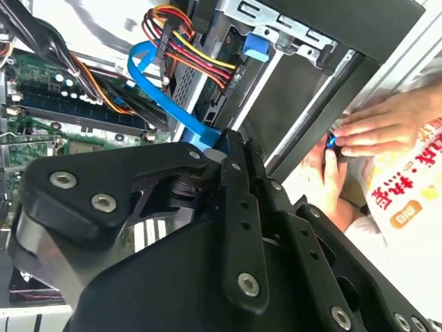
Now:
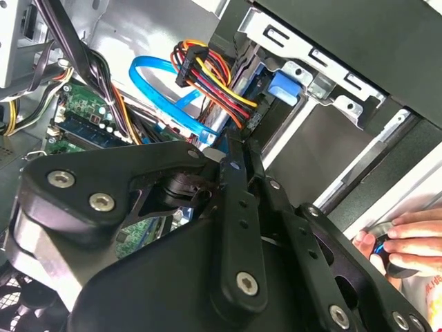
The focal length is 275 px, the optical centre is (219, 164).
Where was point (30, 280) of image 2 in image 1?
hidden
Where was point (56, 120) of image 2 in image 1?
[14, 99]
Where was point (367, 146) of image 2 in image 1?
[325, 83]
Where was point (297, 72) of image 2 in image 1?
[266, 33]
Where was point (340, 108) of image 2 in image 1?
[302, 54]
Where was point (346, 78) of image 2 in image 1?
[307, 34]
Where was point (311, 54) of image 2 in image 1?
[278, 19]
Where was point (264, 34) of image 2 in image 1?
[238, 9]
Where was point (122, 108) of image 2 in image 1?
[89, 77]
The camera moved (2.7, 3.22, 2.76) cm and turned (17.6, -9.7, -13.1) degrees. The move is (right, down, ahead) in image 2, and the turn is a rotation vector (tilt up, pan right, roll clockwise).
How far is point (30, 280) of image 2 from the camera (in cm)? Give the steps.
In image 1: hidden, so can't triangulate
Estimated depth ≈ 33.0 cm
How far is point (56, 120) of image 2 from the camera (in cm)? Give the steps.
In image 1: (14, 99)
Lens distortion: small
Corrected for the turn = (14, 99) rotated by (-17.6, 9.7, 13.1) degrees = (93, 152)
Shift in x = 93 - 56 = 37 px
Pixels from centre = 93 - 219 = -126 px
Depth = (focal length × move right - pixels from centre × move ahead) / shift = (275 × 2.7 - (-126) × 2.76) / 37 = (742.5 - (-347.76)) / 37 = 1090.26 / 37 = 29.5 cm
